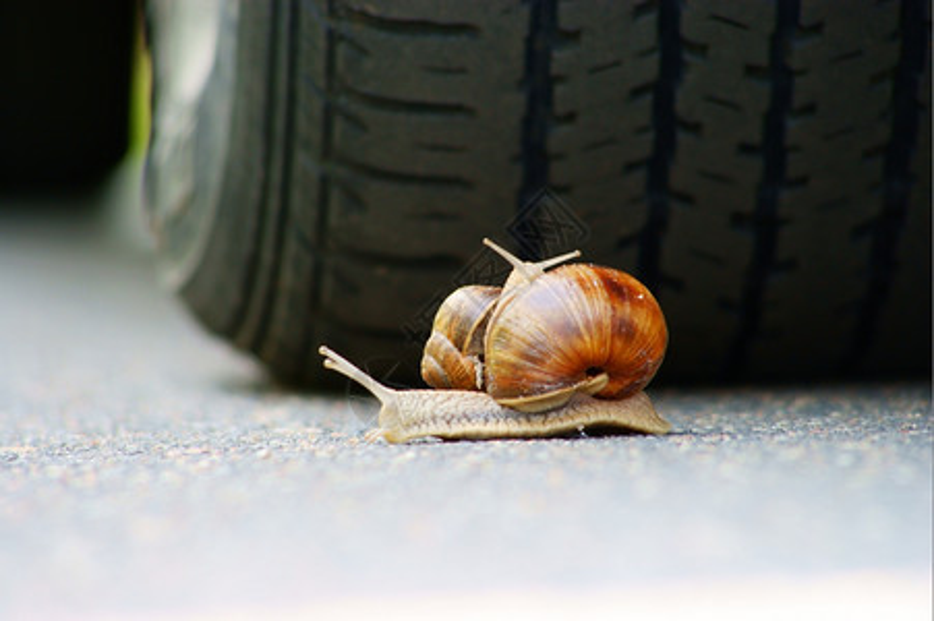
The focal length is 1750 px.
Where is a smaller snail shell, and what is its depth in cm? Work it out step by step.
Pixel: (574, 338)
Opposite edges: (485, 363), (661, 315)
Apparent span = sqrt((661 - 485)^2 + (363 - 315)^2) = 182 px
Physical span: about 3.8 cm
Distance = focal length * physical span / apparent span = 1750 * 3.8 / 182 = 36.5 cm
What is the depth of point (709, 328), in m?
0.433
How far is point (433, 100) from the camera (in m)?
0.402
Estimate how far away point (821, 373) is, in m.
0.452
